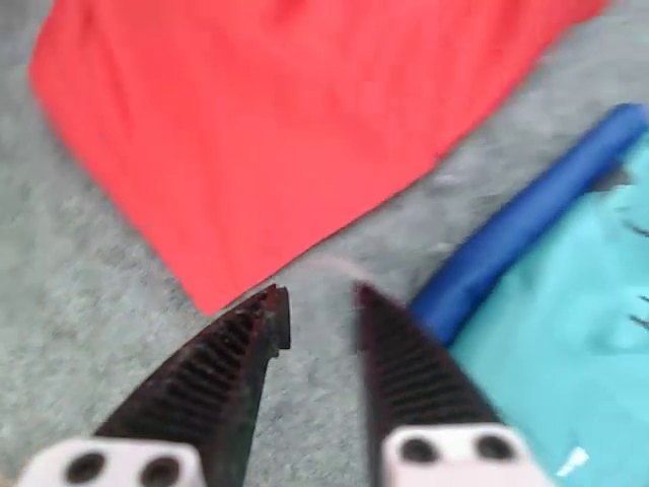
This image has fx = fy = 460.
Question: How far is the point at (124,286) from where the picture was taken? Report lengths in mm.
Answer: 176 mm.

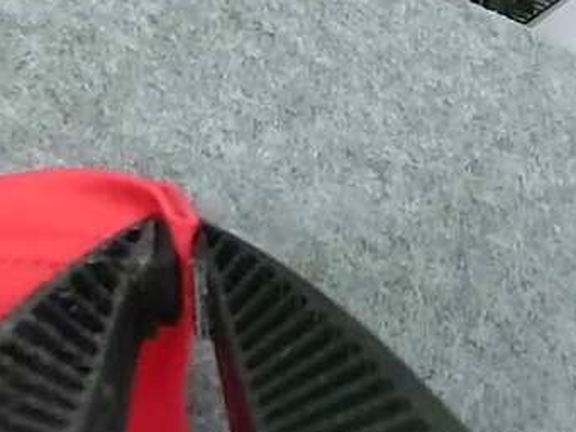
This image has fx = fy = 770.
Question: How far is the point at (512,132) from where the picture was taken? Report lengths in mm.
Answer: 247 mm.

